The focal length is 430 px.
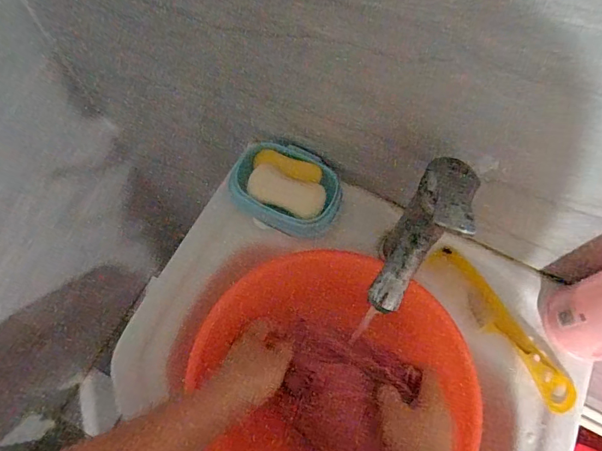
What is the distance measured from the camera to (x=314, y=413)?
0.423m

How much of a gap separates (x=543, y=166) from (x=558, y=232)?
0.100 metres

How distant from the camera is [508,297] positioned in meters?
0.502

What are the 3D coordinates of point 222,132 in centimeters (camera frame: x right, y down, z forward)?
(-9.3, -10.9, 50.5)

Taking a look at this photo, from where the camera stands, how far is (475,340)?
0.493m

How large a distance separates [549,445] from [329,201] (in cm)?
33.8

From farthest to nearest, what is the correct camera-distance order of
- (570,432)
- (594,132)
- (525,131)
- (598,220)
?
1. (570,432)
2. (598,220)
3. (525,131)
4. (594,132)

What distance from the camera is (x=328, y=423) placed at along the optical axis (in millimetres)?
421

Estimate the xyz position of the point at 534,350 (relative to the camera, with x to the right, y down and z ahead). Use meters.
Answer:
(0.252, 0.136, 0.470)

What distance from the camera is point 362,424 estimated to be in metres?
0.425

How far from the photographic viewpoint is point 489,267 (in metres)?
0.510

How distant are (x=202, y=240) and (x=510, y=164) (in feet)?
1.104

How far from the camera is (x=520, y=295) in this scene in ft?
1.638

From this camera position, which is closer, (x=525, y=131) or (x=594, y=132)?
(x=594, y=132)

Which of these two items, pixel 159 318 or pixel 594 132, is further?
pixel 159 318

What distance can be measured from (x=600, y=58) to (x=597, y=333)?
0.273 m

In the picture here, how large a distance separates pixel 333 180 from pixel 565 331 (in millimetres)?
290

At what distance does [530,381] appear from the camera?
18.25 inches

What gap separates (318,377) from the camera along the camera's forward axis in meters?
0.441

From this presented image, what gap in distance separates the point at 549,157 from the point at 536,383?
0.818 feet

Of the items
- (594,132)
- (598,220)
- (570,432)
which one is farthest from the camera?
(570,432)

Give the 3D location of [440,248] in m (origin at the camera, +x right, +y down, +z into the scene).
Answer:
(0.167, 0.028, 0.518)

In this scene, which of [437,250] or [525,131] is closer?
[525,131]
